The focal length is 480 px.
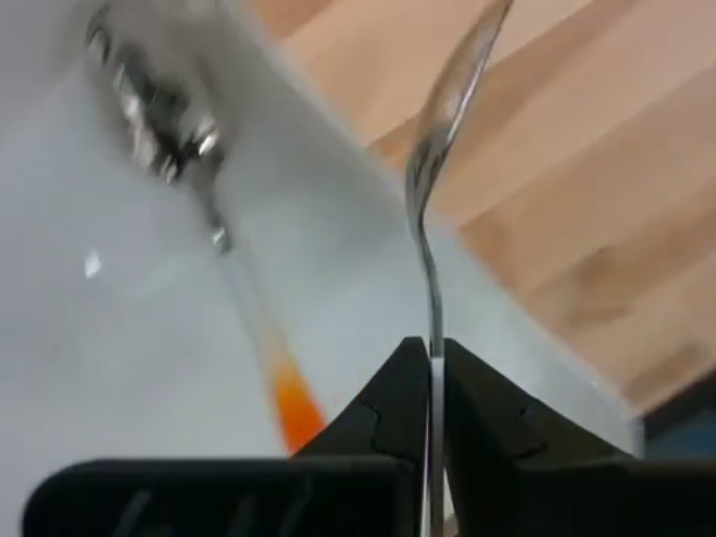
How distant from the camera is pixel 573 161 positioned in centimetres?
19.0

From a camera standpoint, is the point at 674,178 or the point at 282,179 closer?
the point at 282,179

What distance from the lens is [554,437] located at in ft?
0.199

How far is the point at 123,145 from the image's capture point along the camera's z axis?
0.164 meters

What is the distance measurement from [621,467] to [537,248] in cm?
17.6

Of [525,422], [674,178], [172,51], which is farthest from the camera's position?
[674,178]

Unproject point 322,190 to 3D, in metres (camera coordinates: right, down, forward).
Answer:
(-0.013, -0.029, 0.178)

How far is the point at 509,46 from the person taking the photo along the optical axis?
0.564ft

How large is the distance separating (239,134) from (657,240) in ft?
0.599

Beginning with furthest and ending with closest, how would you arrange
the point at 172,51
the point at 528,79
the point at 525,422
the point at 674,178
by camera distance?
the point at 674,178 → the point at 528,79 → the point at 172,51 → the point at 525,422

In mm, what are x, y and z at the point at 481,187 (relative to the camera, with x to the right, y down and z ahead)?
(49, -32, 188)

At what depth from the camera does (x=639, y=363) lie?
0.755 ft

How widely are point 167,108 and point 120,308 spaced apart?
0.243 feet

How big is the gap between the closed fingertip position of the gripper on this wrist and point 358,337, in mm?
94

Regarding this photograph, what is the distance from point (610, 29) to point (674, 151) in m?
0.060

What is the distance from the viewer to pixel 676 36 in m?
0.179

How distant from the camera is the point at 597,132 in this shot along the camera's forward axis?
187 millimetres

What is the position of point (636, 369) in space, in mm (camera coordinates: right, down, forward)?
(139, 50, 231)

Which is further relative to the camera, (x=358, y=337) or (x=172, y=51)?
(x=358, y=337)

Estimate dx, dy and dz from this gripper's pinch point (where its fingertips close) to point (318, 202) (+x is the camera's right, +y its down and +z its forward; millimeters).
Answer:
(-31, -44, 71)

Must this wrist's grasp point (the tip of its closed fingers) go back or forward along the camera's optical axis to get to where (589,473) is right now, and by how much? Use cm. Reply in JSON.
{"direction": "back", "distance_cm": 6.9}

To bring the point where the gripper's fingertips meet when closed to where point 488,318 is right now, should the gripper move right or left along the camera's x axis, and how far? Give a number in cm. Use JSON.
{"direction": "right", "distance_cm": 4.1}

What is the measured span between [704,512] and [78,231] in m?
0.185

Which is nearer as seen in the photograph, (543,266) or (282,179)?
(282,179)

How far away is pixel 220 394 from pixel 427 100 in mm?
141

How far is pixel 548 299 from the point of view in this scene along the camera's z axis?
0.689 feet

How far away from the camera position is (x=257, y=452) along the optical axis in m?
0.210
